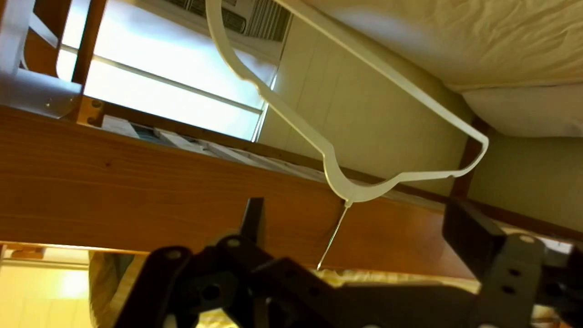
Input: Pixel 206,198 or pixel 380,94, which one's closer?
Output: pixel 206,198
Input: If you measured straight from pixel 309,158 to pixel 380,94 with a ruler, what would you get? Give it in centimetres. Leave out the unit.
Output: 57
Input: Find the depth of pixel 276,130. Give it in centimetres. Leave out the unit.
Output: 163
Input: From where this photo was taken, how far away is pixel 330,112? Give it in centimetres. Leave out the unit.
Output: 174
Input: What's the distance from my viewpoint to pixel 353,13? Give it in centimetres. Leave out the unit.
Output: 144
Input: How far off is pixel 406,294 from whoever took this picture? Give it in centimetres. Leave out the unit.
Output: 9
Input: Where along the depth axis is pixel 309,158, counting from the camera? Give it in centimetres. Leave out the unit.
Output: 168
